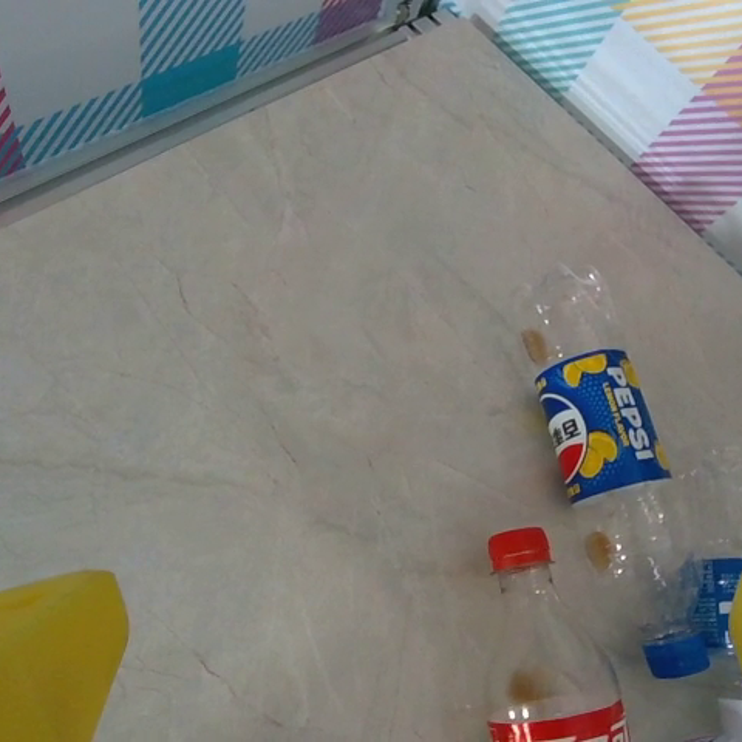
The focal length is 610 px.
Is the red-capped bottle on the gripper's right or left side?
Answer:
right
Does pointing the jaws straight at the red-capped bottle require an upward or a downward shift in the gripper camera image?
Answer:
down
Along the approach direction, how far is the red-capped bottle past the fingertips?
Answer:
approx. 11.4 cm
